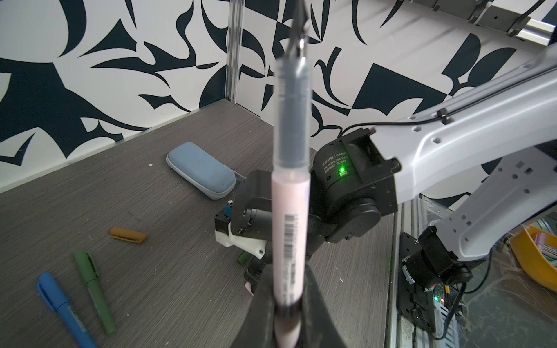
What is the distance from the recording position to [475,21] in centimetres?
40.7

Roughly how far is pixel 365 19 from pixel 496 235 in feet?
1.729

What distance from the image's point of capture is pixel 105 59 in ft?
1.398

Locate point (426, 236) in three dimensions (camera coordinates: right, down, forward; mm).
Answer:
(280, 131, 384)

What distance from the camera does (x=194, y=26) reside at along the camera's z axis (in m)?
0.570

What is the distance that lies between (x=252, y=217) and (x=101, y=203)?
15.11 inches

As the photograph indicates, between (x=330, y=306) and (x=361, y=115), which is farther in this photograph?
(x=361, y=115)

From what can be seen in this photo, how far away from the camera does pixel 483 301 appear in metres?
0.443

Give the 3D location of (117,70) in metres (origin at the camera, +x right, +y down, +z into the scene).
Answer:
(-0.395, -0.212, 0.455)

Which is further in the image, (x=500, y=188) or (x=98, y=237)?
(x=98, y=237)

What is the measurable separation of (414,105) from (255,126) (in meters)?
0.500

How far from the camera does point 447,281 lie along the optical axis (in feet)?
1.213

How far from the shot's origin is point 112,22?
0.410 meters

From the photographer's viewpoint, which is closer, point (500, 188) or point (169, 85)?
point (500, 188)

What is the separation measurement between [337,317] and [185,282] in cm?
27.2

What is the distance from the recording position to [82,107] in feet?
1.398

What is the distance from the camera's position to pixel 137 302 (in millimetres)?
293

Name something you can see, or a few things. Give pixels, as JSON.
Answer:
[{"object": "pink pen", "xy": [291, 211]}]
